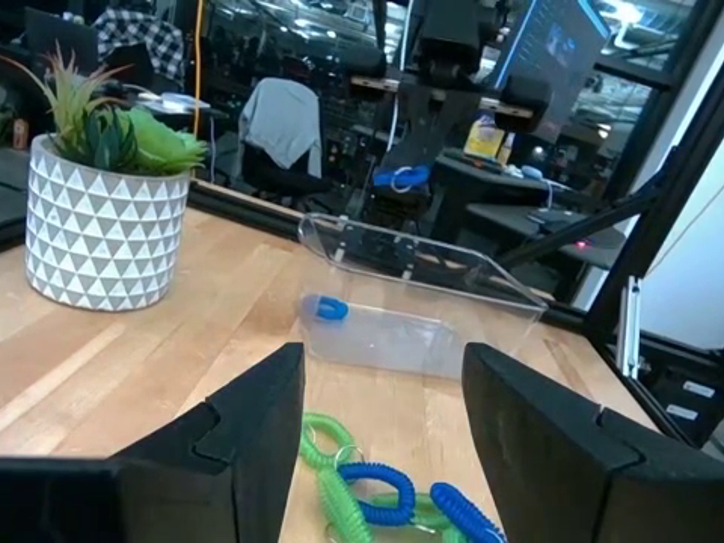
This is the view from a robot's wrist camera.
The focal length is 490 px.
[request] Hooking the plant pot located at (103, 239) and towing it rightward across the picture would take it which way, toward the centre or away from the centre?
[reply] Toward the centre.
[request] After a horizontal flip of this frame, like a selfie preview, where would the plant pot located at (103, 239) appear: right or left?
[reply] Right.
